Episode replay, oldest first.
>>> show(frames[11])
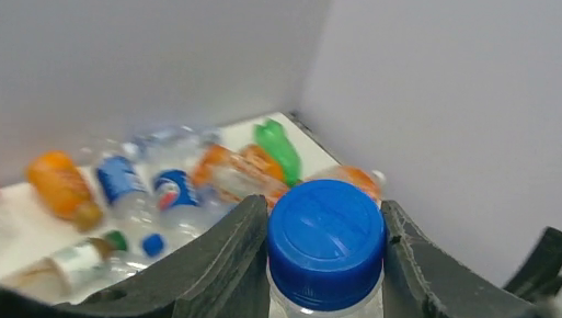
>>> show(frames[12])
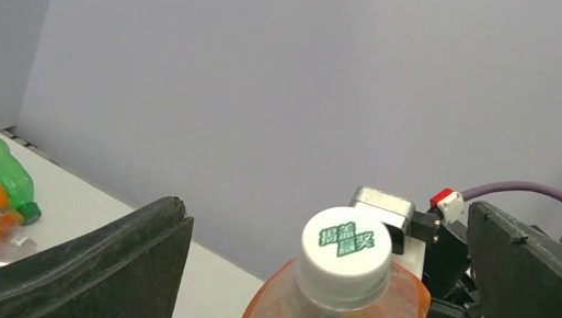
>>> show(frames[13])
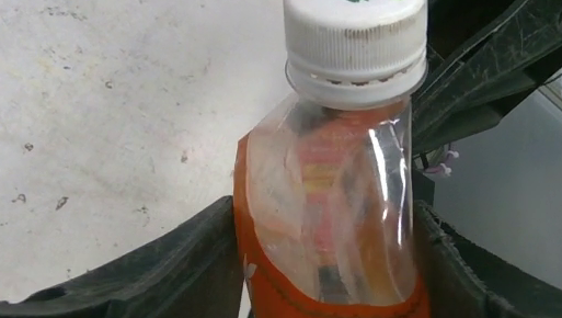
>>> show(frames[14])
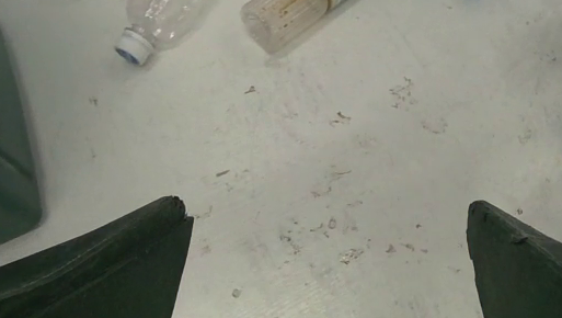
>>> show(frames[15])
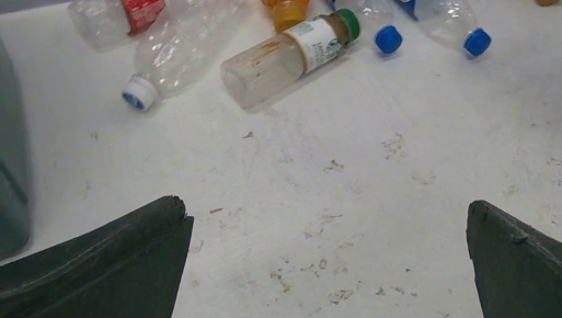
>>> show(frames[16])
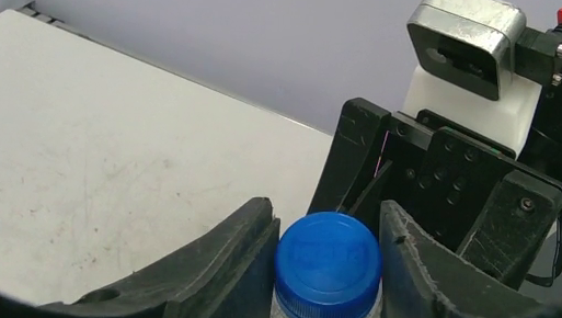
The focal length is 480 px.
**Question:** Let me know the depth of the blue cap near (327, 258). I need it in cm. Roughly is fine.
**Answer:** about 13 cm

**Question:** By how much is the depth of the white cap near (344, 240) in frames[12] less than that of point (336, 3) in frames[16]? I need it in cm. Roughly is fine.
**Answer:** 55 cm

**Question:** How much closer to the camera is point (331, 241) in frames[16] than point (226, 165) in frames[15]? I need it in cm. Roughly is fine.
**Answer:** 36 cm

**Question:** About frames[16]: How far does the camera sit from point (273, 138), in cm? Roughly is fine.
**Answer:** about 75 cm

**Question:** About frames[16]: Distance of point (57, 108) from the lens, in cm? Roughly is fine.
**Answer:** about 70 cm

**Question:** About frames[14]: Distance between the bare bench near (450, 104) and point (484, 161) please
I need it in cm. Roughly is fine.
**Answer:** about 7 cm

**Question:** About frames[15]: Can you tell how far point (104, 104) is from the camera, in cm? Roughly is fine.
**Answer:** about 53 cm

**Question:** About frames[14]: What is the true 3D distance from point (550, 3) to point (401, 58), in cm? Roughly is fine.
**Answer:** about 19 cm

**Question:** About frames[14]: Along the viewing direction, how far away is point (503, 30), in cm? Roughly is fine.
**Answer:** about 49 cm

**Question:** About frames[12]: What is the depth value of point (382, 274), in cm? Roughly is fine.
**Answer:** about 15 cm

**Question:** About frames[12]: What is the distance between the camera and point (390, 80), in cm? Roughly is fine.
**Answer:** about 77 cm

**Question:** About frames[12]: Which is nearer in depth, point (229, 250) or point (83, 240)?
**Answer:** point (83, 240)

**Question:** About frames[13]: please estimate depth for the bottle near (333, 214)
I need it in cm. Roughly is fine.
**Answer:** about 11 cm

